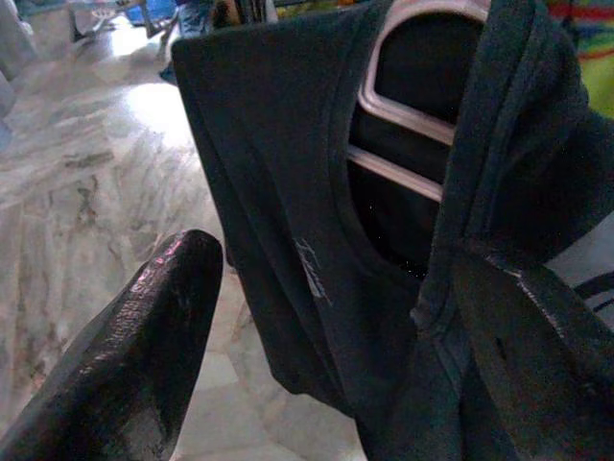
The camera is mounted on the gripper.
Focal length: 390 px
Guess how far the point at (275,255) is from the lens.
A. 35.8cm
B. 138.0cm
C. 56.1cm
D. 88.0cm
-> A.
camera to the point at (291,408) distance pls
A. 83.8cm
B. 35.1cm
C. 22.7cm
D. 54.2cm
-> A.
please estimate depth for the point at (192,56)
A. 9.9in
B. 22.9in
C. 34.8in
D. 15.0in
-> A.
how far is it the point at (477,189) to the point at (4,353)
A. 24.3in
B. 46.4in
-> B.
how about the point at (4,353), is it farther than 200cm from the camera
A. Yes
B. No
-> B.
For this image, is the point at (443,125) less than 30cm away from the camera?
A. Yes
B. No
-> A.
